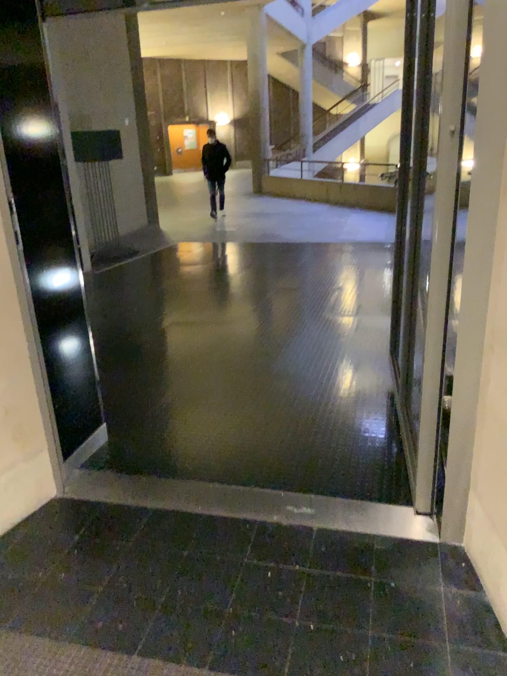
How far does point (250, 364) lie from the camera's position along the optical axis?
3326 mm

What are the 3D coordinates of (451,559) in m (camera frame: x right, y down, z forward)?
(0.62, 0.71, 1.74)

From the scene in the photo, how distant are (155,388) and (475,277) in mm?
2031

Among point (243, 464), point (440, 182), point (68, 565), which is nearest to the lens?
point (440, 182)

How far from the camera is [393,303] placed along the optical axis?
96.6 inches

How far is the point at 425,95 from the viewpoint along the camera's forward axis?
2125 millimetres

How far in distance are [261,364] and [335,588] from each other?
1.77 meters

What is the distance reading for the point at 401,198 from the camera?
2271 millimetres

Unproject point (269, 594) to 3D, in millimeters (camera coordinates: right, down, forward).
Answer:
(50, 772, 1639)

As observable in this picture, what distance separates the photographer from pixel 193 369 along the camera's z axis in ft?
10.9

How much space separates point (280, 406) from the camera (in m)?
2.83

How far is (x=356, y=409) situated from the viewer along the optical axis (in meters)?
2.77

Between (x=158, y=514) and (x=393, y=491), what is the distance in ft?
2.86

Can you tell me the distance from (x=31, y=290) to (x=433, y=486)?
1.55m

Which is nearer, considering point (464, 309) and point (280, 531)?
point (464, 309)

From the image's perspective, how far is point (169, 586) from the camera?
5.54 ft

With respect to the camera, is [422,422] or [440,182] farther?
[422,422]

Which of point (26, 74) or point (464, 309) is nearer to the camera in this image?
point (464, 309)

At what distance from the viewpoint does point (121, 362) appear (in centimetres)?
312

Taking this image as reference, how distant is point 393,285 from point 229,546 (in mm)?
1280

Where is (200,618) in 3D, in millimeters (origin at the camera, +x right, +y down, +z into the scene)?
(-145, 808, 1574)

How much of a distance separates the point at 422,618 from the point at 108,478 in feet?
4.17

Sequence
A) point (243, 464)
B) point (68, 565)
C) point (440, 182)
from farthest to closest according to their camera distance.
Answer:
point (243, 464), point (68, 565), point (440, 182)
